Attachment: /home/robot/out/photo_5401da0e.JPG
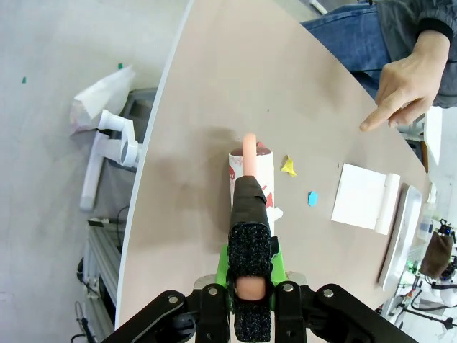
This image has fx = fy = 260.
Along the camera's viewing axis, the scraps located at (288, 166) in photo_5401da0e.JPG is 33.6 centimetres out.
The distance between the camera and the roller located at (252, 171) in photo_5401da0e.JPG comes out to 19.0 centimetres.
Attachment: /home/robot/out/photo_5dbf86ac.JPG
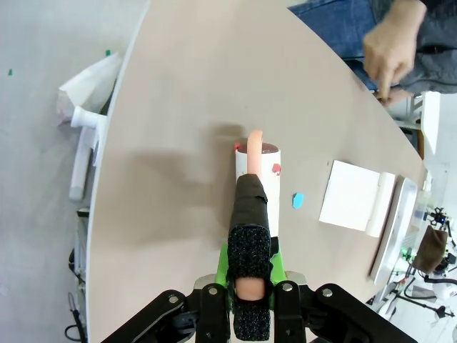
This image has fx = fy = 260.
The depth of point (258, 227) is 11.7 centimetres.
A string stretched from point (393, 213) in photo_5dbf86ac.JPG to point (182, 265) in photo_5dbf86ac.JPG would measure 67.1 centimetres.
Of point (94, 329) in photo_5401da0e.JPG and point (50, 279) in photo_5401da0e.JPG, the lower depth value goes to point (94, 329) in photo_5401da0e.JPG.
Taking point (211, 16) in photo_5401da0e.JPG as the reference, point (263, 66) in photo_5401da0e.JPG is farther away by 5.1 centimetres.
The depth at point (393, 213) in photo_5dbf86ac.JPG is 65.6 centimetres.
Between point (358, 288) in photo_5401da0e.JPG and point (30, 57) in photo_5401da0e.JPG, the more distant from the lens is point (30, 57) in photo_5401da0e.JPG.
